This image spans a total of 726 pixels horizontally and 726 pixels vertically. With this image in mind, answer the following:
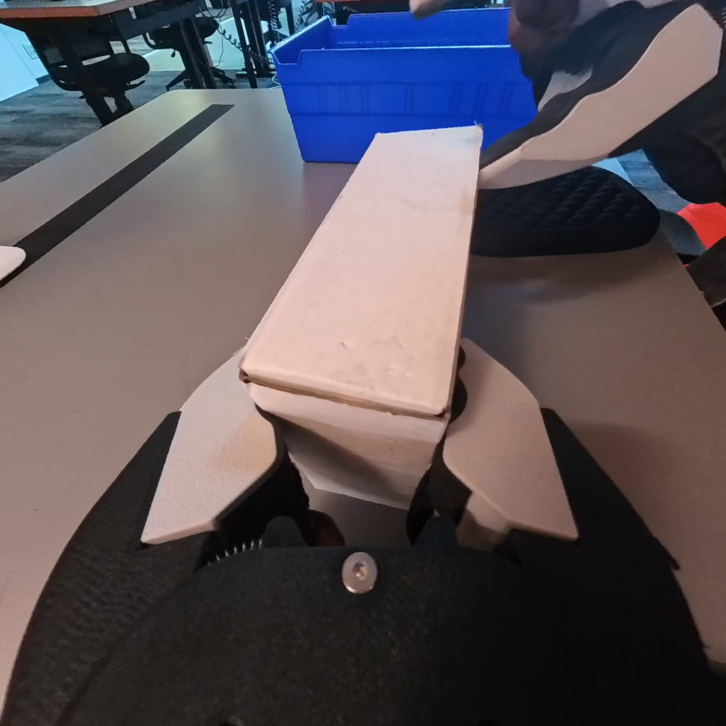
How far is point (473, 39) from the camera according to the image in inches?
16.01

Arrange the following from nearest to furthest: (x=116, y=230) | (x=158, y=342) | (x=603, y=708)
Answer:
(x=603, y=708) → (x=158, y=342) → (x=116, y=230)

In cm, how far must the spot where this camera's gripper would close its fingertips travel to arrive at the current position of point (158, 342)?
16.9

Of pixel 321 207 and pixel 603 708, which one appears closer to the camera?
pixel 603 708

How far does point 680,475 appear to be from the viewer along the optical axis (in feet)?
0.50

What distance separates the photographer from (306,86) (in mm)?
318

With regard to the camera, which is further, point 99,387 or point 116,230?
point 116,230

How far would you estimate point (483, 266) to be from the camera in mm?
255

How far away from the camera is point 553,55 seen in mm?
145

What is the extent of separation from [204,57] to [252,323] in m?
3.52

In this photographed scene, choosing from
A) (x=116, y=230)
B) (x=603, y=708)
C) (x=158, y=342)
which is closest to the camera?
(x=603, y=708)

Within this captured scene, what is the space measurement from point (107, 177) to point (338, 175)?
30.1 cm

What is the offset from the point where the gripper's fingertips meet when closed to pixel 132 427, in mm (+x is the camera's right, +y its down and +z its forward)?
(-138, 49, 40)

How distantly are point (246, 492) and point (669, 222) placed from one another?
470 millimetres

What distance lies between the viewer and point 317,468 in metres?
0.12

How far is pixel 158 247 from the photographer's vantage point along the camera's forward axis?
29.4 cm

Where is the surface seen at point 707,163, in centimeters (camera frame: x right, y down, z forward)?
(22.9, -13.2, 20.2)

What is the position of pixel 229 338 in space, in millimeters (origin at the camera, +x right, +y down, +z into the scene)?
(-97, -17, 221)

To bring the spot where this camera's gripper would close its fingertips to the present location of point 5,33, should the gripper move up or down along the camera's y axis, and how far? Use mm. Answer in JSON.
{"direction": "up", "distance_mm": 3486}

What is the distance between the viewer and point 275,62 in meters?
0.31

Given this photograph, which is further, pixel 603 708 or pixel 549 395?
pixel 549 395

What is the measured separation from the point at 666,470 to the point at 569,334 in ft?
0.30

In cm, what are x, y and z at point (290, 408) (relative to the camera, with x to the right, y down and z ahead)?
(-1.9, 1.2, 8.1)

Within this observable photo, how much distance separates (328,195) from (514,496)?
0.35 m

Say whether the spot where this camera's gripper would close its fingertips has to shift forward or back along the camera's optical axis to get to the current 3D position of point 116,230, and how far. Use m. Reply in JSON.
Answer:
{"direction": "forward", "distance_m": 0.173}

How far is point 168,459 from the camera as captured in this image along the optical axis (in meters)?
0.07

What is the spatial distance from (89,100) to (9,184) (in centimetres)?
220.1
